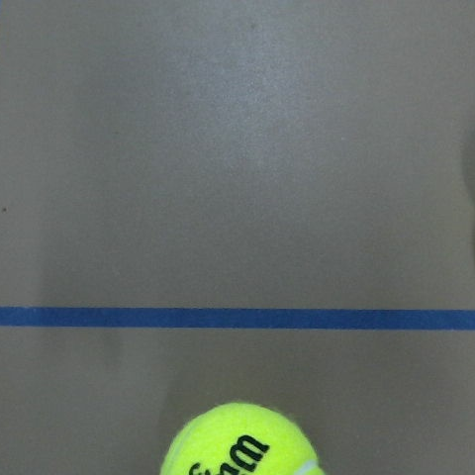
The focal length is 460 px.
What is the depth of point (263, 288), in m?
0.236
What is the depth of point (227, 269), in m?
0.239
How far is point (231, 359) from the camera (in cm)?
23.1
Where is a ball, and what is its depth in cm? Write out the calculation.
Location: (237, 437)
Edges: (174, 438), (306, 438)
Size in pixels = 306 - 174 = 132 px
Physical size ≈ 5.5 cm
Depth = focal length · physical size / size in pixels = 460 · 5.5 / 132 = 19.2 cm
